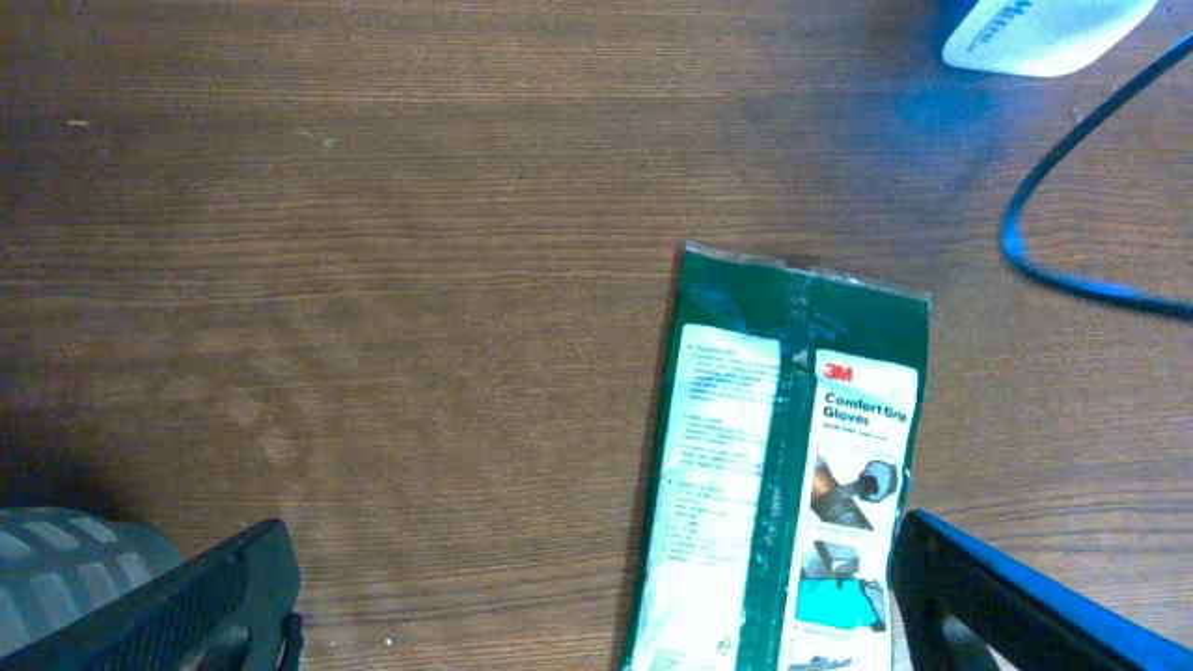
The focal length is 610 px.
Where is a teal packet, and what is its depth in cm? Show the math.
Location: (796, 353)
Edges: (656, 456), (905, 491)
Apparent size = sqrt((905 - 656)^2 + (491 - 456)^2) = 251 px
Actual size: about 13.0 cm
Distance from the camera = focal length * actual size / apparent size = 610 * 13.0 / 251 = 31.6 cm
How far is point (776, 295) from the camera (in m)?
0.325
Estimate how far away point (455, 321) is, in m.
0.316
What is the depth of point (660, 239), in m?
0.332
